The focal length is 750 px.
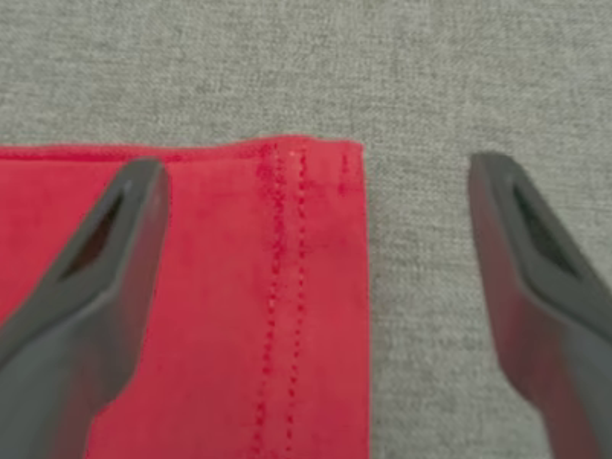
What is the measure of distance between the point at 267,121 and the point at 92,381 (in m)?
0.087

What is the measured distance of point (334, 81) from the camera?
16.4cm

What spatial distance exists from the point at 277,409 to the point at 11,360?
6.3cm

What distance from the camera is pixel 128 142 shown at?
0.154m

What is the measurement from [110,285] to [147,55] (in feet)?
0.305

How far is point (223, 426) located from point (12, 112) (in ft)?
0.257

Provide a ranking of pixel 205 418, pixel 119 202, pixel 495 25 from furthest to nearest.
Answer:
pixel 495 25, pixel 205 418, pixel 119 202

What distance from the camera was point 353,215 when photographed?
0.146 m

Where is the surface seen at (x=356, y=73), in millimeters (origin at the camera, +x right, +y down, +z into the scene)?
(12, -35, 165)

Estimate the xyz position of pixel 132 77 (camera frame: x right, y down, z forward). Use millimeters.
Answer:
(-38, -33, 161)

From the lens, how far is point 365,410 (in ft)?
0.430

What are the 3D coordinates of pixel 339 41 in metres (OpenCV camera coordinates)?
(0.008, -0.043, 0.170)

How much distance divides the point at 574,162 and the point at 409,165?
35 millimetres

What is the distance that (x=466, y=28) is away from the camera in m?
0.174

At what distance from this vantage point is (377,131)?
0.158 meters

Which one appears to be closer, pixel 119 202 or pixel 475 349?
pixel 119 202

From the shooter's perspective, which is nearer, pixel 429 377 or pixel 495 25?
pixel 429 377

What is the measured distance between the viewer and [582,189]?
15.5cm

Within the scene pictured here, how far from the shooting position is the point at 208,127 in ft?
0.514

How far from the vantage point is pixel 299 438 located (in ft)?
0.422

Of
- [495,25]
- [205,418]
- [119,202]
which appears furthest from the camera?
[495,25]
